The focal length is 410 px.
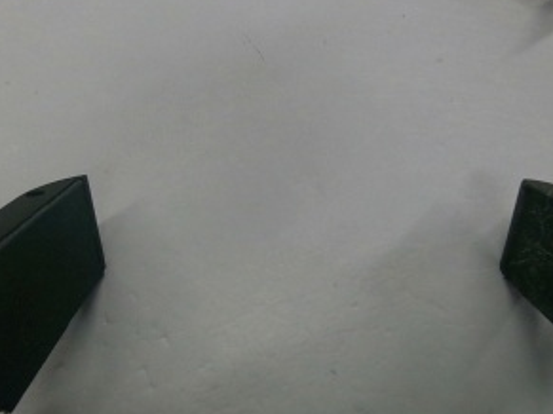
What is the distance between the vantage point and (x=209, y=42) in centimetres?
15.3

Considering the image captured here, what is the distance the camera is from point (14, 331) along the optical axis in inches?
2.70

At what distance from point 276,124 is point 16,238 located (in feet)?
0.30

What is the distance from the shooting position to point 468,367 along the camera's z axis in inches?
4.72

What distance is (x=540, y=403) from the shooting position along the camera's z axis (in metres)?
0.12

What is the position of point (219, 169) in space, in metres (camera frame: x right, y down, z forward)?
(-0.019, -0.012, 0.137)

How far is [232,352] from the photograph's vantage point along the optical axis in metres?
0.12

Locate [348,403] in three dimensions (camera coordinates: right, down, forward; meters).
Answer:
(0.020, 0.055, 0.116)

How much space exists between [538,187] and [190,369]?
0.10 m

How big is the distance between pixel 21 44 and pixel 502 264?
0.600ft

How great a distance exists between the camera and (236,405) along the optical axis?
0.11 m

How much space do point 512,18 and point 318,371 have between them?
0.15m

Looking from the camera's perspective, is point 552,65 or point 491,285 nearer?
point 491,285

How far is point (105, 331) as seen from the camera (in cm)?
11.9

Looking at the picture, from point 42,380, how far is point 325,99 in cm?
12.5

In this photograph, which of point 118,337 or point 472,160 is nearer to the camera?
point 118,337

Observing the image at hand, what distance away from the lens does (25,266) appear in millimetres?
72

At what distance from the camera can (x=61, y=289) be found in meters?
0.08

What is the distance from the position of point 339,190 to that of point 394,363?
55mm

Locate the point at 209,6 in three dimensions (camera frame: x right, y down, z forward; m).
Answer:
(-0.026, -0.078, 0.159)

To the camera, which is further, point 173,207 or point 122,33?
point 122,33
